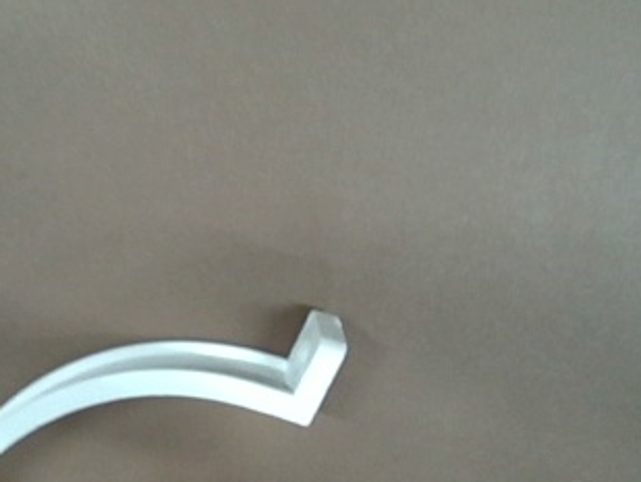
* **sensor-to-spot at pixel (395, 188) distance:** 0.229 m
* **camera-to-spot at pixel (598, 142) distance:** 0.234 m
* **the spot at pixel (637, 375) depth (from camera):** 0.245 m
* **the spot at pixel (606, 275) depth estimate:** 0.240 m
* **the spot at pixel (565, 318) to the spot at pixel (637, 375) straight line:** 0.028 m
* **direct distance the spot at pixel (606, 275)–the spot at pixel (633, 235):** 0.013 m
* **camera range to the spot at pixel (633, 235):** 0.239 m
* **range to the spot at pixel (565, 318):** 0.240 m
